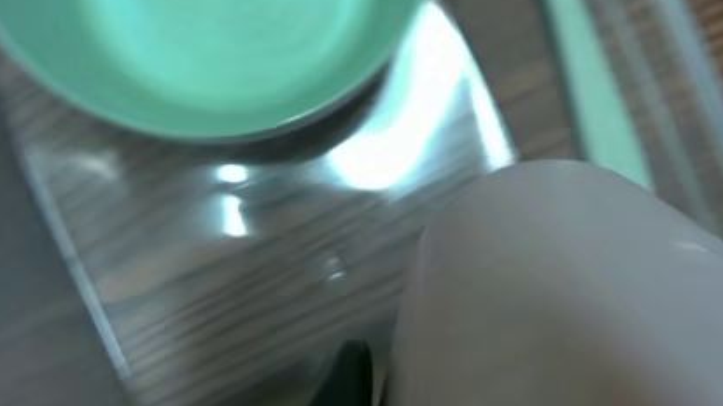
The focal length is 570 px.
point (233, 359) distance from lens ... 8.2 inches.
point (135, 109) distance from lens ... 6.1 inches.
point (471, 0) distance from lens ... 8.3 inches.
point (366, 139) distance from lens ... 8.2 inches.
point (615, 77) distance from lens ... 8.4 inches.
point (349, 23) distance from lens ... 7.2 inches.
depth of point (76, 0) ... 6.7 inches.
